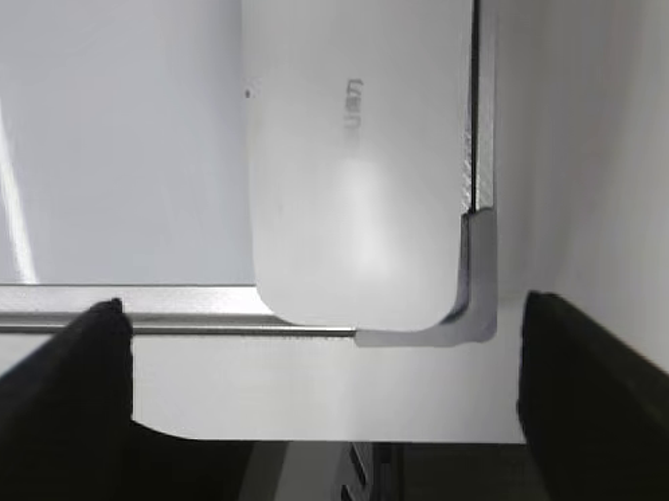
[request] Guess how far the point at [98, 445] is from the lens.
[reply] About 11 centimetres.
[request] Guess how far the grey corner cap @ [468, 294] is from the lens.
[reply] About 23 centimetres.
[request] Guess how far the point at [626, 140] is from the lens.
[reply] About 22 centimetres.
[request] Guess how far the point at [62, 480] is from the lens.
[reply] About 9 centimetres.
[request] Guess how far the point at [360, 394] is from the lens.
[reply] About 26 centimetres.
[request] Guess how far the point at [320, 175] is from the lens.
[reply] About 20 centimetres.
